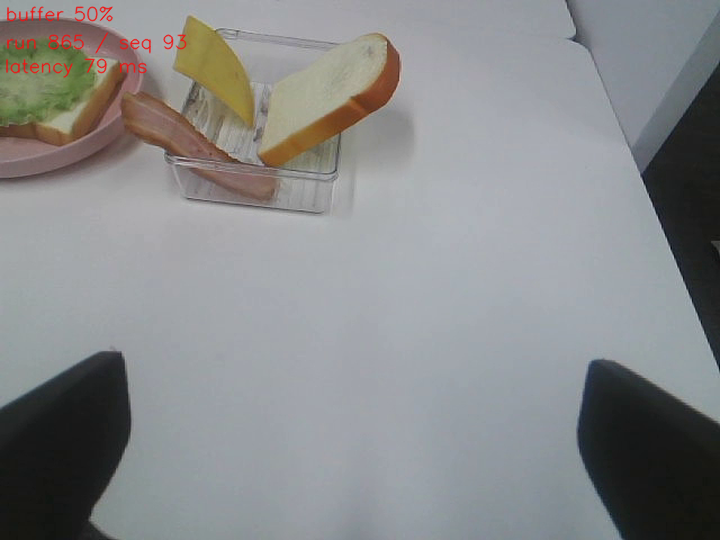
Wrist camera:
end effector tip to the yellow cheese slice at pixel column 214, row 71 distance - 435 mm
